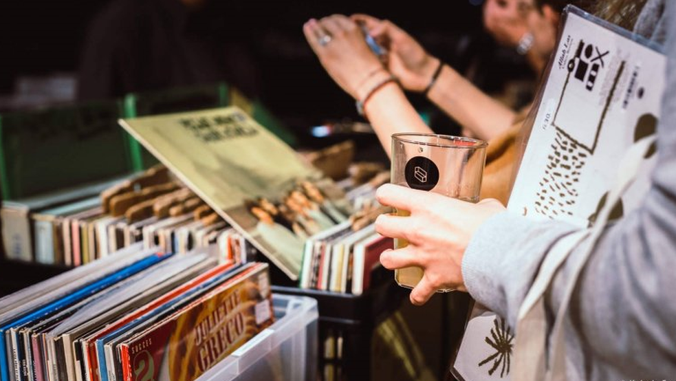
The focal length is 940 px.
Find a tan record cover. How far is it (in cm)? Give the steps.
Pixel: (245, 177)
Opposite edges: (126, 119), (322, 228)
Size in the image = sqrt((322 - 126)^2 + (228 - 119)^2) = 224 px
True size ≈ 28.7 cm
Distance from the camera = focal length * true size / size in the image = 940 * 28.7 / 224 = 120.4 cm
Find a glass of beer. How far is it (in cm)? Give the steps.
Pixel: (435, 176)
Opposite edges: (399, 285), (449, 136)
Size in the image = sqrt((449 - 399)^2 + (285 - 136)^2) = 157 px
True size ≈ 13.9 cm
Distance from the camera = focal length * true size / size in the image = 940 * 13.9 / 157 = 83.2 cm
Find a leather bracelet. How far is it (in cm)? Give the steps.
Pixel: (373, 92)
Opposite edges: (357, 110), (392, 75)
Size in the image = sqrt((392 - 357)^2 + (110 - 75)^2) = 49 px
True size ≈ 5.3 cm
Distance from the camera = focal length * true size / size in the image = 940 * 5.3 / 49 = 101.7 cm
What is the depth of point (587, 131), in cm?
77.5
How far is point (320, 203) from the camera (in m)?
1.240
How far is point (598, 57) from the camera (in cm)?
76.6
